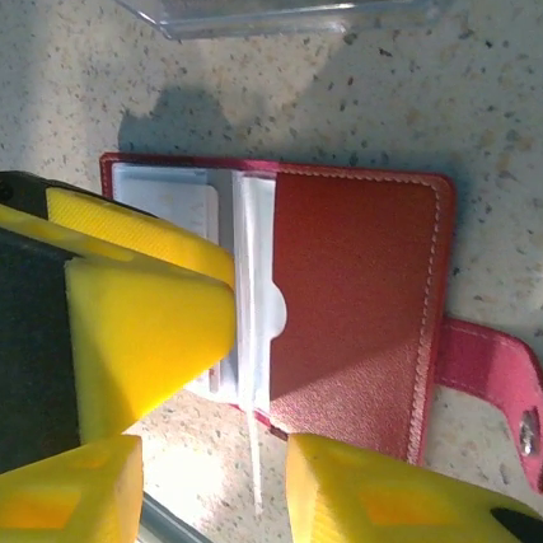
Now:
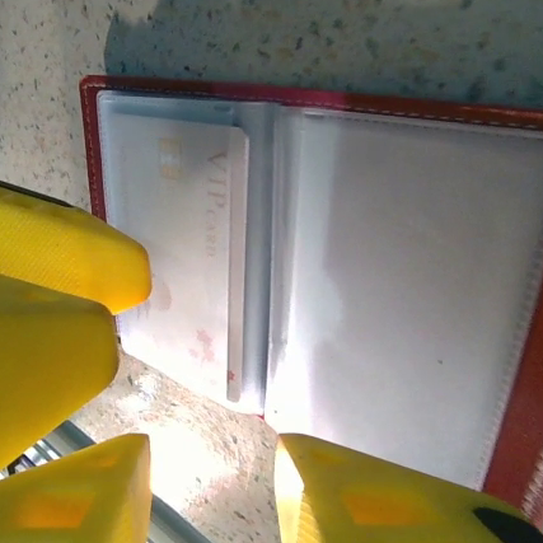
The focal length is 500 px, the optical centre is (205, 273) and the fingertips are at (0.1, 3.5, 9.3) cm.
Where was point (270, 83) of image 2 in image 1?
[231, 156]
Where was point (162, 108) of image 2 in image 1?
[159, 174]
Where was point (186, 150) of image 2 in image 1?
[176, 203]
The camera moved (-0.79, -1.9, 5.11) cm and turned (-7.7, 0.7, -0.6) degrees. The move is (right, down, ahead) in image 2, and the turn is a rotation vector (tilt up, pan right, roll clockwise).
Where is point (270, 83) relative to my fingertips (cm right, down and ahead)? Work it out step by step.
Match in image 1: (231, 156)
Lens distortion: small
Without the rotation = (231, 156) rotated by (7.7, -0.7, 0.6) degrees = (227, 83)
Disparity in x = 227 - 270 = -43 px
Pixels from centre = 227 - 205 = 22 px
Depth = (focal length * move right - pixels from centre * move ahead) / disparity = (500 * (-0.79) - 22 * 5.11) / (-43) = (-395 - 112.42) / (-43) = -507.42 / (-43) = 11.8 cm
Right of the camera = (x - centre x) * depth / focal length = (270 - 205) * 11.8 / 500 = 1.5 cm
Down from the camera = (y - centre y) * depth / focal length = (83 - 273) * 11.8 / 500 = -4.5 cm
Offset = (right, down, depth) - fingertips = (1.5, -4.5, 11.8) - (0.1, 3.5, 9.3) = (1.4, -8.0, 2.5) cm
Is that point where the fingertips would close? no
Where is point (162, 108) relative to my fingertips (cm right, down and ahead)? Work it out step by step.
Match in image 1: (159, 174)
Lens distortion: small, but there's too little parallax to triangulate reliably
Depth by eye ~ 13.8 cm
Right of the camera = (x - centre x) * depth / focal length = (162 - 205) * 13.8 / 500 = -1.2 cm
Down from the camera = (y - centre y) * depth / focal length = (108 - 273) * 13.8 / 500 = -4.6 cm
Offset = (right, down, depth) - fingertips = (-1.2, -4.6, 13.8) - (0.1, 3.5, 9.3) = (-1.3, -8.1, 4.5) cm
Is that point where the fingertips would close? no
